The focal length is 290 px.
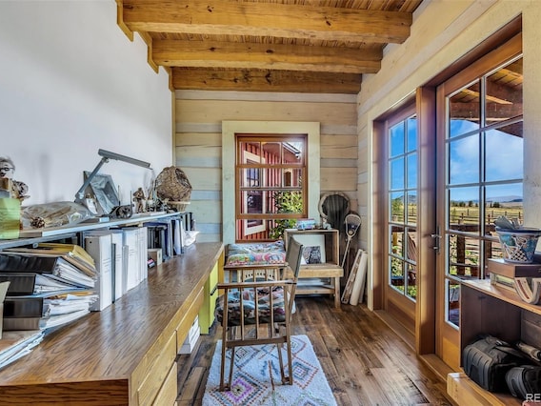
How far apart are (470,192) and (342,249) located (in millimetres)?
1883

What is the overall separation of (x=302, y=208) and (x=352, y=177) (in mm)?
730

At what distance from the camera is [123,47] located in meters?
2.22

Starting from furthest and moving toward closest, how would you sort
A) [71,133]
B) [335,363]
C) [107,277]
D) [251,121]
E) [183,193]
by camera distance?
[251,121], [183,193], [335,363], [71,133], [107,277]

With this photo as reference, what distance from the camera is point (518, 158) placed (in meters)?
1.45

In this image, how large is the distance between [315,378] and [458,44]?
7.48ft

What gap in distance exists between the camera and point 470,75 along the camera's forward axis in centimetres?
178

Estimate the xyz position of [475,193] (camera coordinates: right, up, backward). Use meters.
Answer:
(1.30, 0.06, -1.78)

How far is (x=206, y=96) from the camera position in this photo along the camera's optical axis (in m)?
3.54

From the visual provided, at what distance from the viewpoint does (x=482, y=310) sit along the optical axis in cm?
117

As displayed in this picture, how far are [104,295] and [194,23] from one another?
203 centimetres

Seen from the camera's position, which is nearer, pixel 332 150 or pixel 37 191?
pixel 37 191

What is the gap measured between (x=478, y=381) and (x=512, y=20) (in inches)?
63.0

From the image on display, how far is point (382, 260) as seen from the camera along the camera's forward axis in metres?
3.08

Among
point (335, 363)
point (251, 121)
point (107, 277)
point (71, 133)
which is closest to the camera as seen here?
point (107, 277)

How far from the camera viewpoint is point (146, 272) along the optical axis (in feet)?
5.34

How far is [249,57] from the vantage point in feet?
9.32

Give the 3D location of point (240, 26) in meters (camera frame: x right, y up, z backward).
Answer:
(-0.23, 1.36, -2.24)

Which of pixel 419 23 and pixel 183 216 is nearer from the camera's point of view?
pixel 419 23

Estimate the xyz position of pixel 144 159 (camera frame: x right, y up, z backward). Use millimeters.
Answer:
(-1113, 384, -2618)

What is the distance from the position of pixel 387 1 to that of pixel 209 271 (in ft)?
7.87

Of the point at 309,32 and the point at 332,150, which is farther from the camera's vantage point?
the point at 332,150

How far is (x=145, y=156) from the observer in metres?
2.64
